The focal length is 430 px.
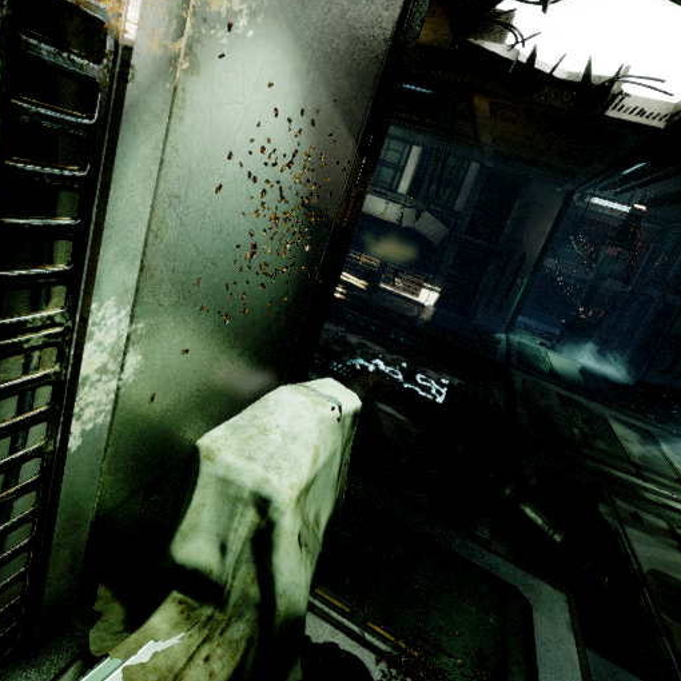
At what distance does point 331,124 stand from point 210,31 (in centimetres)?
101

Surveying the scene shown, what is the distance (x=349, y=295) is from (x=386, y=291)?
89.7 inches

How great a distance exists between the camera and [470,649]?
7.53 ft

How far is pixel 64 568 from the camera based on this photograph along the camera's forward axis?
1.60 meters

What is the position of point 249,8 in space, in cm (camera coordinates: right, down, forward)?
(-29, -105, 126)

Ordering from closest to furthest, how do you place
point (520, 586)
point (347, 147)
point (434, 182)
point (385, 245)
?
1. point (347, 147)
2. point (520, 586)
3. point (434, 182)
4. point (385, 245)

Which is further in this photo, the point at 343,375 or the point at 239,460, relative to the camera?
the point at 343,375

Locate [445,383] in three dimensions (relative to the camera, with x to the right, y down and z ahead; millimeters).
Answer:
(2254, 905, 9414)

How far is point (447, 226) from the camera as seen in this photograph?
41.3ft

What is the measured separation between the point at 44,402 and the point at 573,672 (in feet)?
9.17

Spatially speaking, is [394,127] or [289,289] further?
[394,127]

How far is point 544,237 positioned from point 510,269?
1.22 m

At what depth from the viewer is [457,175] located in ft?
40.2

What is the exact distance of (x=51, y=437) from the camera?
130cm

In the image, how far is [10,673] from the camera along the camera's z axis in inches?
62.5

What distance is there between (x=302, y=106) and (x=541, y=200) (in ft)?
38.8

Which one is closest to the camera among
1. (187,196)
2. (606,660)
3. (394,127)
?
(187,196)

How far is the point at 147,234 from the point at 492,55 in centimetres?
491

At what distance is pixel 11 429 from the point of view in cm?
116

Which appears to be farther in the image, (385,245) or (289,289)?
(385,245)

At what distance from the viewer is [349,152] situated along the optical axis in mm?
2454

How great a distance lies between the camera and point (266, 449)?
5.69ft

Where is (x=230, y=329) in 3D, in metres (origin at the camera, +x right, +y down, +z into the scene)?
(-0.53, -0.06, 2.04)
